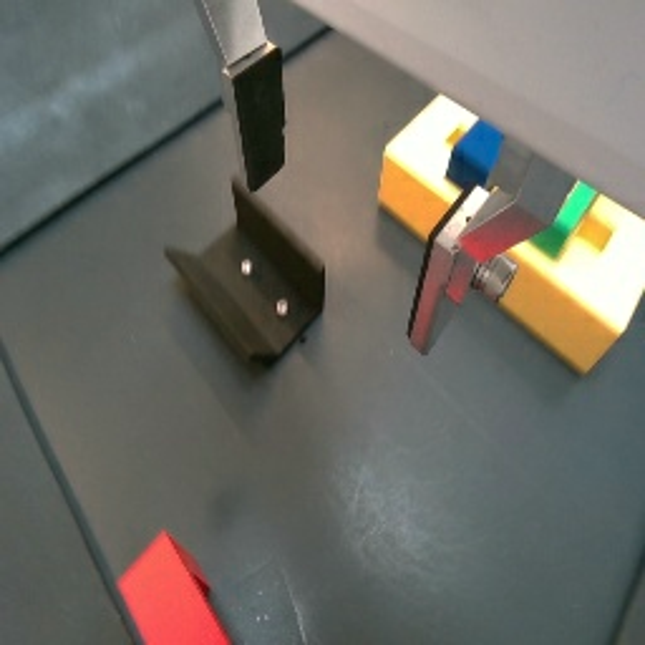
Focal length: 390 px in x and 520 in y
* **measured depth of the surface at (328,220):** 42 cm
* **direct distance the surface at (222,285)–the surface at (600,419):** 34 cm
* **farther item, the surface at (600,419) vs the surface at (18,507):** The surface at (600,419)
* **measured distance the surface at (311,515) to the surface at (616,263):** 29 cm
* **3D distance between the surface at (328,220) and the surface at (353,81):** 20 cm
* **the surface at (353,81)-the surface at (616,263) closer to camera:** The surface at (616,263)
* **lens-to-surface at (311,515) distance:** 29 cm
